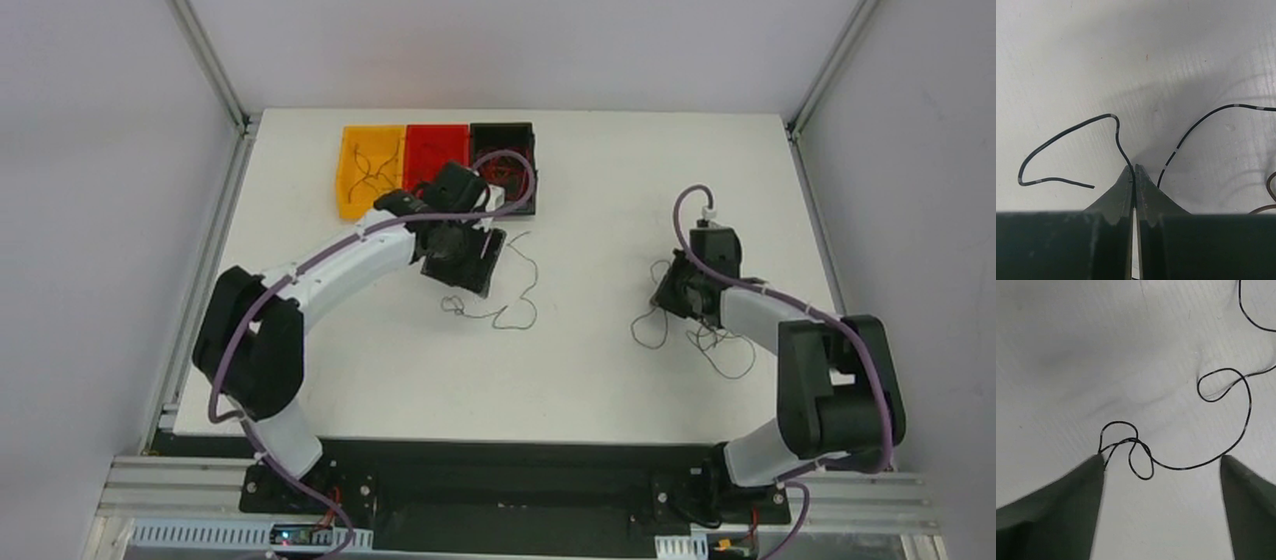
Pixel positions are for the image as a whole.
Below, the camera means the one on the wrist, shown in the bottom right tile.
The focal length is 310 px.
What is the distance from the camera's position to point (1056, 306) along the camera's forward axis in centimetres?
19.6

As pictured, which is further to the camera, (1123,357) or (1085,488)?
(1123,357)

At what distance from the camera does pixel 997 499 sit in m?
0.257

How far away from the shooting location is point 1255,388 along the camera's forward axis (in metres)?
0.229

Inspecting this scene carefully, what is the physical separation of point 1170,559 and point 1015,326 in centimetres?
25.1

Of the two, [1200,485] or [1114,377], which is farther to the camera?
[1200,485]

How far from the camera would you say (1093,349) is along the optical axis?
0.686ft

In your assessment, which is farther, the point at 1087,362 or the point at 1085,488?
the point at 1087,362

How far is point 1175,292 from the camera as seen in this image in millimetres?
196

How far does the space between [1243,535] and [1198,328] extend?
0.483ft

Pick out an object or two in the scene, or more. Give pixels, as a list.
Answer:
- thin black curly cable [1248,393]

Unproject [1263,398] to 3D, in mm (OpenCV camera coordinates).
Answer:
(100, -17, 233)

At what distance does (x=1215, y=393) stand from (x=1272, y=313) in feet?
0.223

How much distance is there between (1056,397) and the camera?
22.2cm

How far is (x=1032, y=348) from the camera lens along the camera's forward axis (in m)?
0.207

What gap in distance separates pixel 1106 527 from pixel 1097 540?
18mm

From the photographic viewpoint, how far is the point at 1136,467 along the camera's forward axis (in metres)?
0.253

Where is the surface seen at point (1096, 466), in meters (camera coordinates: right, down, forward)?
(-0.017, 0.019, 0.131)
